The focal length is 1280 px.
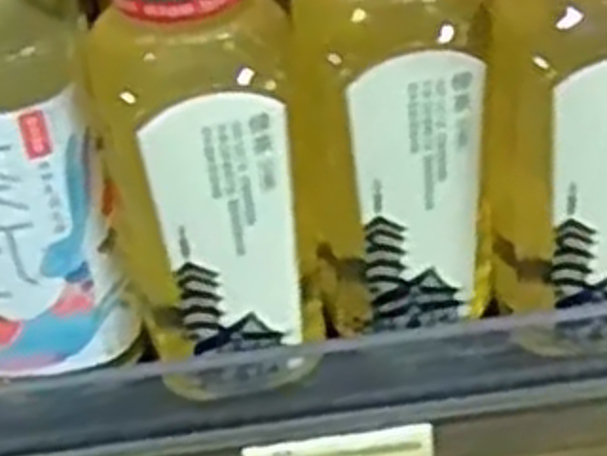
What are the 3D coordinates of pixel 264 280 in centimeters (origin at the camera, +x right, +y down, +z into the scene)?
(-1.3, 1.7, 42.6)

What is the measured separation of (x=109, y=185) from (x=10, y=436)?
95 millimetres

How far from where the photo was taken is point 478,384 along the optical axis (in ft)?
1.47

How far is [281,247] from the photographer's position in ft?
1.37

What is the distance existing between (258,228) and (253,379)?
0.06 m

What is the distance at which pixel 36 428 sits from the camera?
444 mm

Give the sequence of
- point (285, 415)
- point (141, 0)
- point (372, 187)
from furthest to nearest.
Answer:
point (285, 415) → point (372, 187) → point (141, 0)

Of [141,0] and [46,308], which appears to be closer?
[141,0]

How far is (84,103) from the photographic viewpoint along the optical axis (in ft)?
1.28

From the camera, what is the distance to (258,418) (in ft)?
1.48

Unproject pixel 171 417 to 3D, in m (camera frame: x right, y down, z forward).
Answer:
(-0.045, 0.065, 0.450)

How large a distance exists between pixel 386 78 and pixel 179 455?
15.8cm

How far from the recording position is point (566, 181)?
0.40 meters

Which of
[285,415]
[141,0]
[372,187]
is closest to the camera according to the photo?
[141,0]

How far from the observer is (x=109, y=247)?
0.43 m

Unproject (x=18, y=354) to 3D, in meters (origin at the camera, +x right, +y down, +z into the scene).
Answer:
(-0.097, 0.043, 0.447)

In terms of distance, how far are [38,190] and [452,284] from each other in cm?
14.4

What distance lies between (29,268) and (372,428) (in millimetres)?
130

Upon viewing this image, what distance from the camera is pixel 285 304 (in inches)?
17.14

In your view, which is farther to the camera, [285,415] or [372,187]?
[285,415]

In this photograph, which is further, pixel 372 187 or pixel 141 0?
pixel 372 187

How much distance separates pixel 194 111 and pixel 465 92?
0.09 meters

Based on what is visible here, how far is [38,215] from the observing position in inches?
15.96
